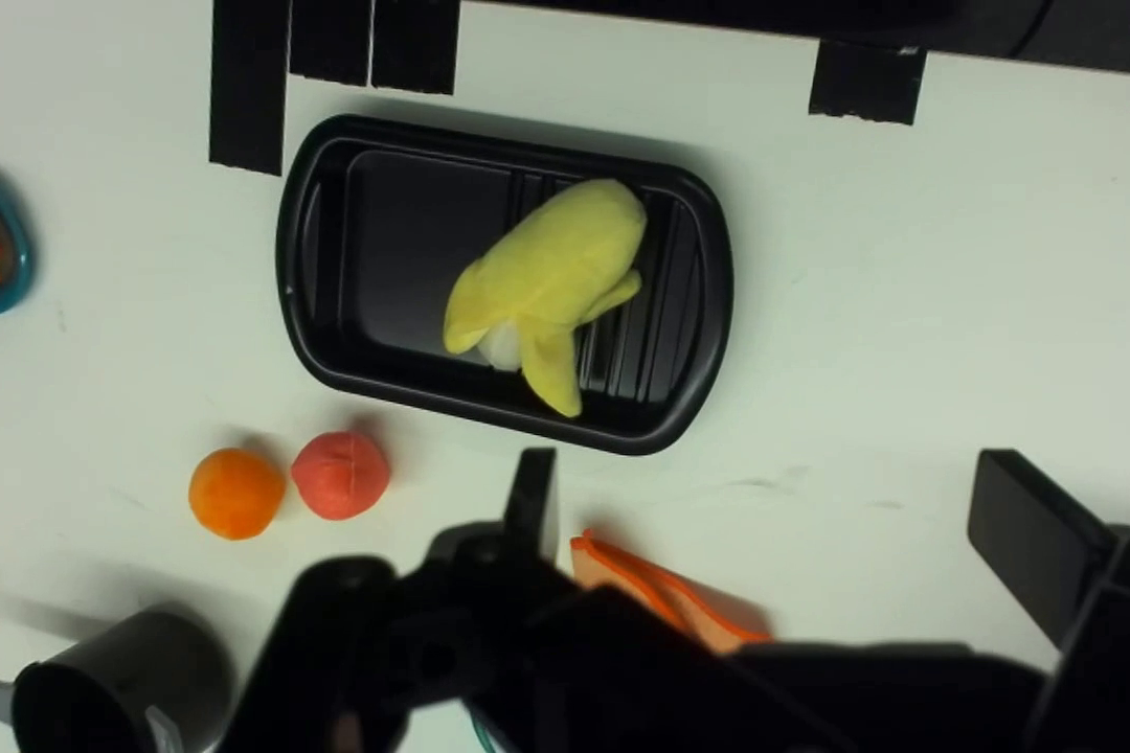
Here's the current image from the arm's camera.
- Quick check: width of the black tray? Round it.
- 6 in.
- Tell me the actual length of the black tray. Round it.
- 10 in.
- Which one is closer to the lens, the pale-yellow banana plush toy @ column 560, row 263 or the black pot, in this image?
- The pale-yellow banana plush toy.
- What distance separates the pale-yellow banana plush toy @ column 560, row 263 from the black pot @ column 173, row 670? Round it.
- 15 in.
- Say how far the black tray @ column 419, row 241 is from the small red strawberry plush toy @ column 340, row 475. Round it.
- 6 in.
